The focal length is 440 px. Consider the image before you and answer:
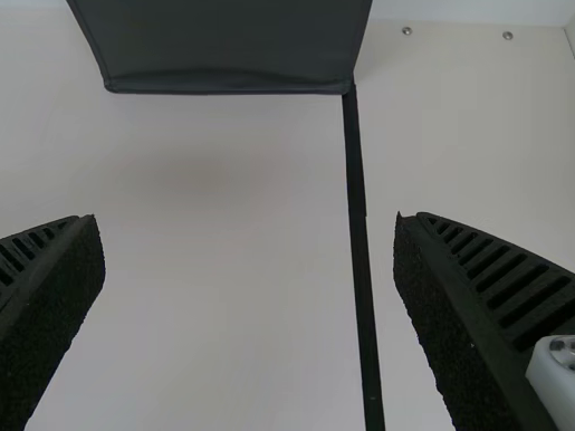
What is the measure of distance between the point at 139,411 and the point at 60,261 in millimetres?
345

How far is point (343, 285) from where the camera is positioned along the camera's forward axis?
442mm

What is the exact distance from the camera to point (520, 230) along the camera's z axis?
0.478 metres

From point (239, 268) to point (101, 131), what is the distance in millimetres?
229

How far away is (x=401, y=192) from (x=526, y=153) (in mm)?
167

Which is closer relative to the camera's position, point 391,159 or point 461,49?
point 391,159

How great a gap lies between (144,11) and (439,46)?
0.380m

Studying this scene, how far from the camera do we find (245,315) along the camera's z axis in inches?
16.71

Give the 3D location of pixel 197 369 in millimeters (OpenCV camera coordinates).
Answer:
(-82, 140, 403)

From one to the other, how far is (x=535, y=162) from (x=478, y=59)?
159 millimetres

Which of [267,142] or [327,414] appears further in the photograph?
[267,142]

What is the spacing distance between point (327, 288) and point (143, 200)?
21.4 cm

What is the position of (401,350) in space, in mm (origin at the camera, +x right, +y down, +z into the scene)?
(108, 127, 422)

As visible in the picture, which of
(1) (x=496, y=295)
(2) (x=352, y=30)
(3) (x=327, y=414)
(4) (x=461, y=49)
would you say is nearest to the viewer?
(1) (x=496, y=295)

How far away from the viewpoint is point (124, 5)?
0.401m

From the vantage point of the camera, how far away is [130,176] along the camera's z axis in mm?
474

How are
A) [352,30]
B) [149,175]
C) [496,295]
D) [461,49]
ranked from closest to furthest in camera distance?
[496,295] < [352,30] < [149,175] < [461,49]

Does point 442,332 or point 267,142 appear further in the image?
point 267,142

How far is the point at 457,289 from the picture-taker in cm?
8.5

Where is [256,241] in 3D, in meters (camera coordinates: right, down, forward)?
(-0.032, 0.027, 0.454)

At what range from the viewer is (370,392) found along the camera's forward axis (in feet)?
1.330

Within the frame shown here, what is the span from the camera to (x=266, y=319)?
16.70 inches

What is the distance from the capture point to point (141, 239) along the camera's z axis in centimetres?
44.7
